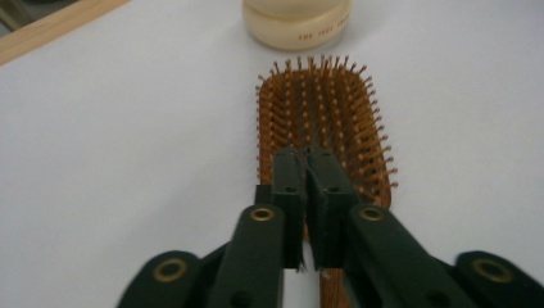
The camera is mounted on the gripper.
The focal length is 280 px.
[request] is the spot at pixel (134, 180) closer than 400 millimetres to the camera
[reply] yes
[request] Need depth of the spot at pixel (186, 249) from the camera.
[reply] 181 millimetres
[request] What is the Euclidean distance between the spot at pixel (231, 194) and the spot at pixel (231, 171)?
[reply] 18 millimetres
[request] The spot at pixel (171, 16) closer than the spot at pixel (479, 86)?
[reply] no
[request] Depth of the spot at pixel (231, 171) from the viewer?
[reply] 205 millimetres
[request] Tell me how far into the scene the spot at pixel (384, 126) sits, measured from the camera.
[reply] 208 millimetres
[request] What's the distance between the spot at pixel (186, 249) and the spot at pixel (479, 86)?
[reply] 256 millimetres
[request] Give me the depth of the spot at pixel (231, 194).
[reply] 196 millimetres
